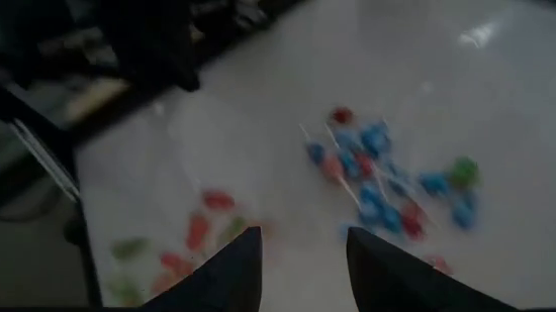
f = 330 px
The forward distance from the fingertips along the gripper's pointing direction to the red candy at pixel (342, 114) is 35.3 centimeters.
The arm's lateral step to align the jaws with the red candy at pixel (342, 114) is 7.8 centimeters to the right.
